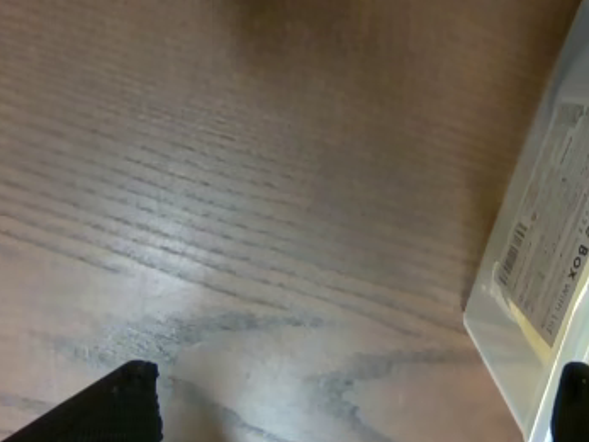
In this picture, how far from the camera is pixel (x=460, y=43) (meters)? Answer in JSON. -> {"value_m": 0.222}
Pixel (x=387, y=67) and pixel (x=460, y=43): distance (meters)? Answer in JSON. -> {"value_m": 0.033}
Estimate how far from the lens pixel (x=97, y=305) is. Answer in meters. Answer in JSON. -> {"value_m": 0.248}
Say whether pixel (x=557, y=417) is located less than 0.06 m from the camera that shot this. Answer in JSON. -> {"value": false}
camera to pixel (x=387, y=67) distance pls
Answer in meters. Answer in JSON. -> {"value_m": 0.224}
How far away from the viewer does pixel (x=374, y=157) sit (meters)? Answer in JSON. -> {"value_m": 0.235}
